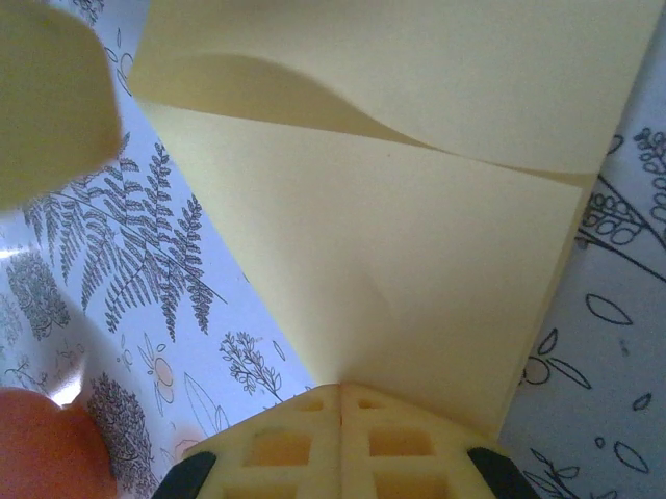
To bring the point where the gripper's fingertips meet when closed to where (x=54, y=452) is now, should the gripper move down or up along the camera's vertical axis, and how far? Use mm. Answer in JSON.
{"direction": "down", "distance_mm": 50}

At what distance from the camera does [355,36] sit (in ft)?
0.24

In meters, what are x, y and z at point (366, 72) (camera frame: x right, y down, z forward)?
(0.006, -0.032, 0.073)

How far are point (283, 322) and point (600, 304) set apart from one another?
67 millimetres

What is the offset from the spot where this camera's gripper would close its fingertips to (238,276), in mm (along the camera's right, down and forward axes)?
(-27, -28, 15)

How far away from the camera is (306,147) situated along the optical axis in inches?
3.28

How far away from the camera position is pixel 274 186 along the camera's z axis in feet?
0.30

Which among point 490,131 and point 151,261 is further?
point 151,261

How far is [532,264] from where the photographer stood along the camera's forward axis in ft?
0.21

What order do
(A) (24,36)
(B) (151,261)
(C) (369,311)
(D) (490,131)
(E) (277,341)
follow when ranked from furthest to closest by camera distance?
(B) (151,261)
(E) (277,341)
(C) (369,311)
(D) (490,131)
(A) (24,36)

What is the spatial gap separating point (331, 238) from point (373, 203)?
13 mm

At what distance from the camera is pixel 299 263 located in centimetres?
9.2

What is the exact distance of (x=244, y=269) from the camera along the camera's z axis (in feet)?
0.35

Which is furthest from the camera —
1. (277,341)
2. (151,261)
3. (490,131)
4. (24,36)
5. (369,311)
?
(151,261)

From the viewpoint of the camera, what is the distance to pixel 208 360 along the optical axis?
0.12 meters

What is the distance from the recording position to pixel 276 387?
0.355 ft

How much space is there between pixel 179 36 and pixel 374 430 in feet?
0.33

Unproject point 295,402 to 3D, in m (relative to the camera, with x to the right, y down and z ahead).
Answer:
(-0.008, 0.030, 0.080)

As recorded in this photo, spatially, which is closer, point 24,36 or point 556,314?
point 24,36

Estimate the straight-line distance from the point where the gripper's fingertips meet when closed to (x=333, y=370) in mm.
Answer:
8

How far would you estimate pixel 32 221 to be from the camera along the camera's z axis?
7.37 inches

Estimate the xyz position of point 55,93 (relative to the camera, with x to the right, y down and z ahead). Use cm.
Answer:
(-2.7, -1.5, 3.9)

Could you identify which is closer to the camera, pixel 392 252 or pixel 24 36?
pixel 24 36

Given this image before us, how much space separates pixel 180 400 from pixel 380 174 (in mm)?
112

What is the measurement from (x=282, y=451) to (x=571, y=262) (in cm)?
5.8

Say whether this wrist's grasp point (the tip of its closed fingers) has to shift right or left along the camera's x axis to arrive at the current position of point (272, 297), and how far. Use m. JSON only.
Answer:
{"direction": "left", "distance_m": 0.017}
